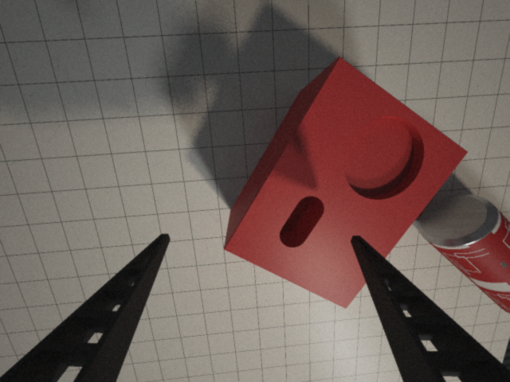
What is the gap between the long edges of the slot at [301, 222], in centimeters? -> 1.7 centimetres
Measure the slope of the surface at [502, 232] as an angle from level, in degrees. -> 16°
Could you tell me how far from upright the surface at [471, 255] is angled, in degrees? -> 49°
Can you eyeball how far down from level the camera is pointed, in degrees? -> 76°
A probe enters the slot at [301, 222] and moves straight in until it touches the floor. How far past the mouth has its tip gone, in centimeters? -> 2.2 centimetres
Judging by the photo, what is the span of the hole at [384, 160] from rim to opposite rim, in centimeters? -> 4.6 centimetres
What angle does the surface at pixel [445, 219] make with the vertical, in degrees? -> 0°
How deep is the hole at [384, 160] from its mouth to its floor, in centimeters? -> 0.7 centimetres
